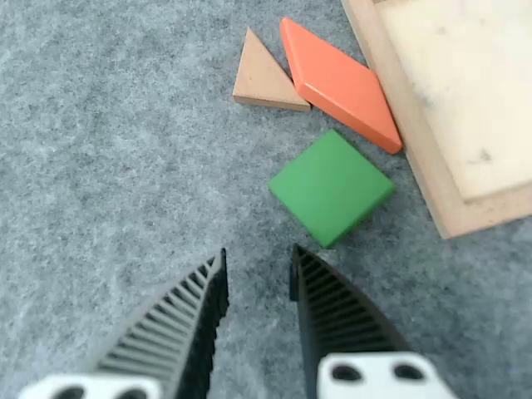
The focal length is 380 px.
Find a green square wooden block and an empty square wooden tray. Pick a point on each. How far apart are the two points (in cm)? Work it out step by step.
Green square wooden block: pixel (332, 187), depth ≈ 13.6 cm
Empty square wooden tray: pixel (416, 159), depth ≈ 14.0 cm
Offset in the image plane ≈ 3.3 cm
Depth offset = 14.0 - 13.6 = 0.4 cm
Distance = √(offset in the image plane² + depth offset²) = √(3.3² + 0.4²) = 3.3 cm
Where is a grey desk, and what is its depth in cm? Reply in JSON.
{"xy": [100, 166], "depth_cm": 16.6}
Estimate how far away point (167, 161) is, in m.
0.16
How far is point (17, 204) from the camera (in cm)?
16.5
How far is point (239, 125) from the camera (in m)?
0.16
